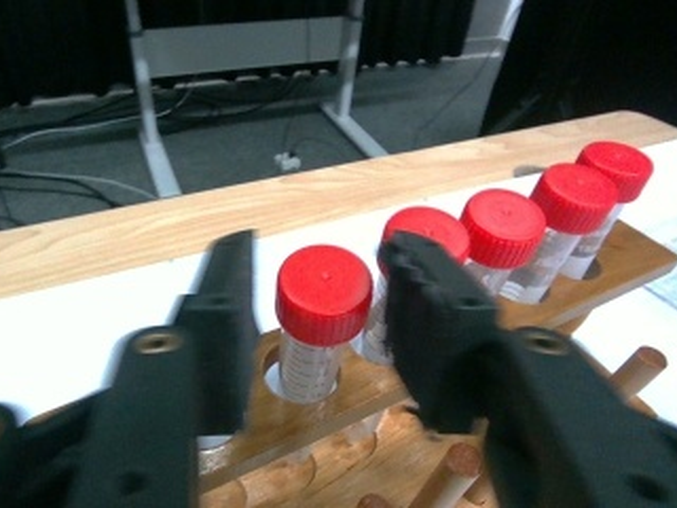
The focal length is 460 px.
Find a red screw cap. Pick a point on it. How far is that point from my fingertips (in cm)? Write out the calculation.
Where the fingertips would meet: pixel (318, 285), depth ~ 11.4 cm
Red screw cap: pixel (616, 159), depth ~ 14.5 cm
Ahead = object depth - fingertip depth = 14.5 - 11.4 = 3.1 cm
Right of the fingertips ~ 9.8 cm
Down from the fingertips ~ -3.8 cm
Distance = sqrt(ahead**2 + right**2 + down**2) = sqrt(3.1**2 + 9.8**2 + (-3.8)**2) = 11.0 cm
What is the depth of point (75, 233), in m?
0.341
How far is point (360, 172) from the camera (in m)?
0.425
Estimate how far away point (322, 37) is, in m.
1.632
